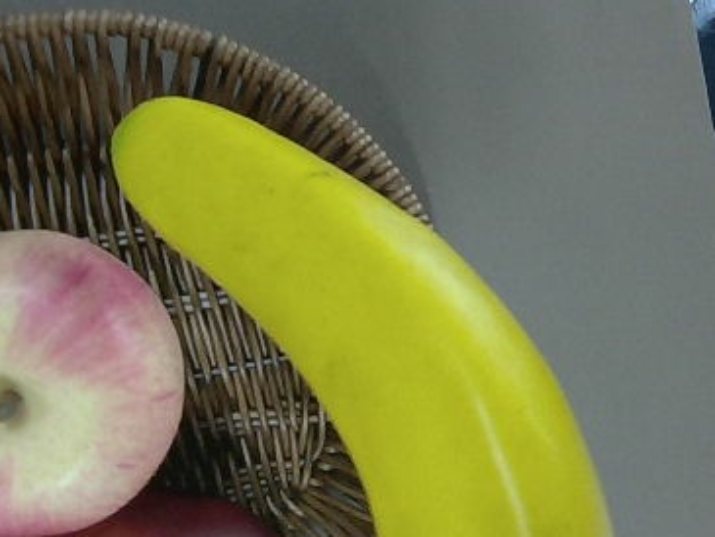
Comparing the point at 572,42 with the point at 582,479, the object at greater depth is the point at 572,42.
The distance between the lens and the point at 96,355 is 10 inches.
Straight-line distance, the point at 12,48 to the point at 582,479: 8 inches.
